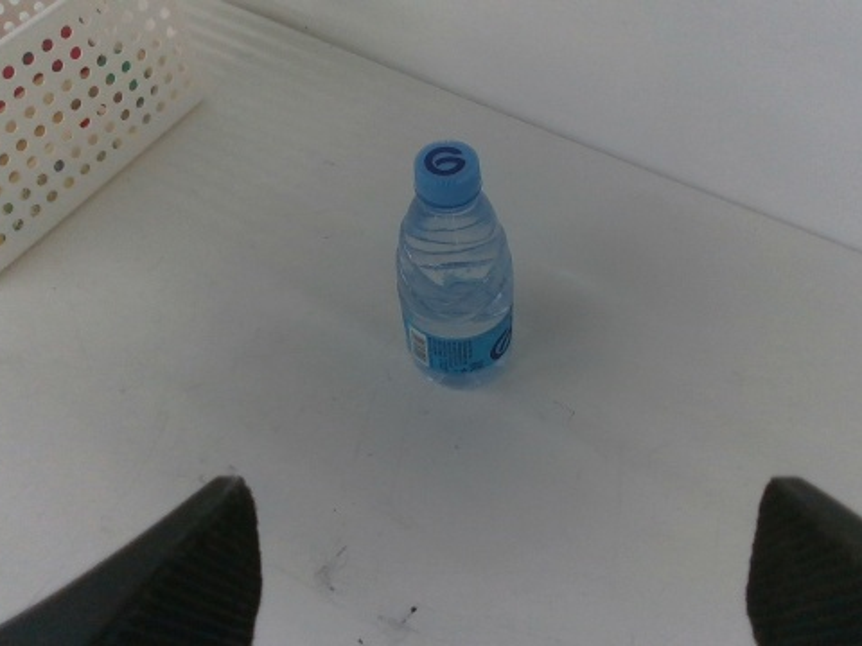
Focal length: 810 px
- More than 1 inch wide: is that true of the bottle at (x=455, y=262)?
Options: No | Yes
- Yes
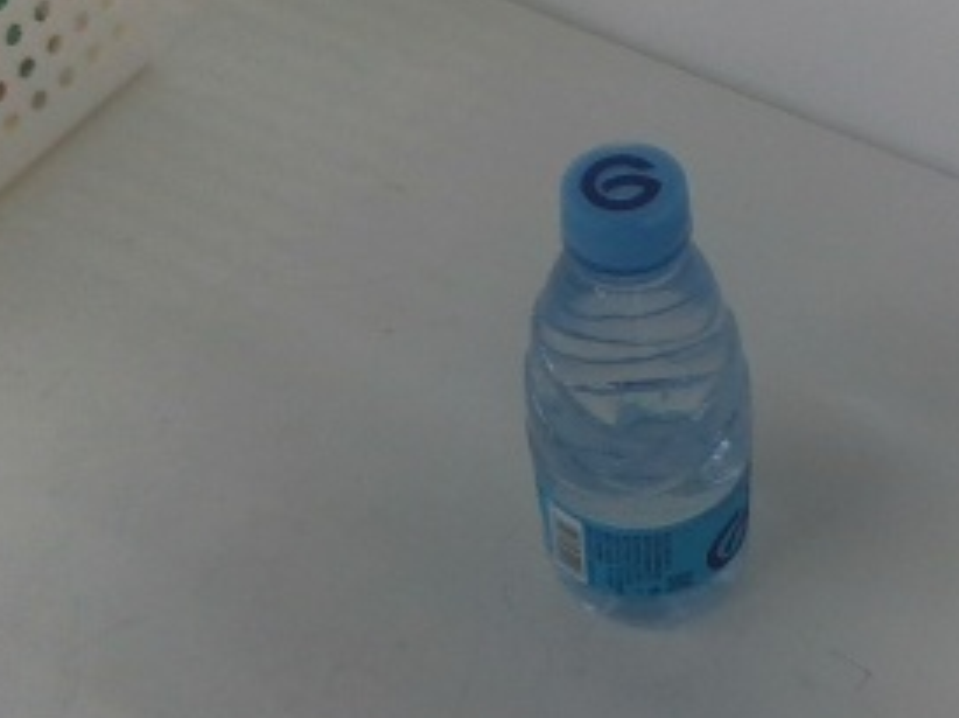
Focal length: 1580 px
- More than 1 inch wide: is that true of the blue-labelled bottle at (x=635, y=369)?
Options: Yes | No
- Yes
